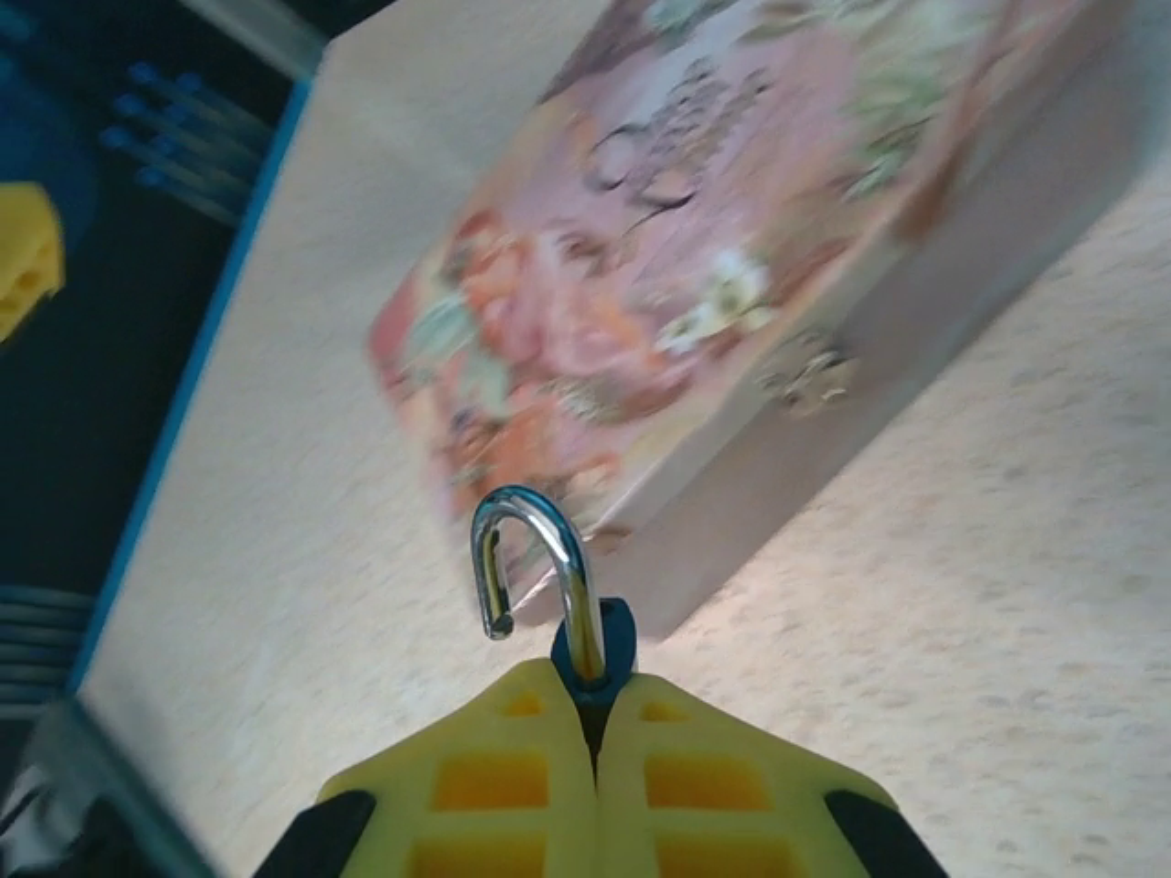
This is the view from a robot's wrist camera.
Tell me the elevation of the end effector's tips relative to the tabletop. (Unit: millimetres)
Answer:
165mm
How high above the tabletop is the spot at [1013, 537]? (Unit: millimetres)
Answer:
0mm
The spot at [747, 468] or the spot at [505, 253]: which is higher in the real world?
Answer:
The spot at [505, 253]
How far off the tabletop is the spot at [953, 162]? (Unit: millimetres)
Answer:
82mm
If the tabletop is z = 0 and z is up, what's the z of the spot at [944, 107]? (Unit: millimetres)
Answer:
86mm
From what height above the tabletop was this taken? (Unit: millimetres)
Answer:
243mm
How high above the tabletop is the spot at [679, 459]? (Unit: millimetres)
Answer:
81mm
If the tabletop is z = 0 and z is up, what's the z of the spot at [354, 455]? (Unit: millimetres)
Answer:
0mm
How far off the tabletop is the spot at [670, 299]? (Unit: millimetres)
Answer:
86mm
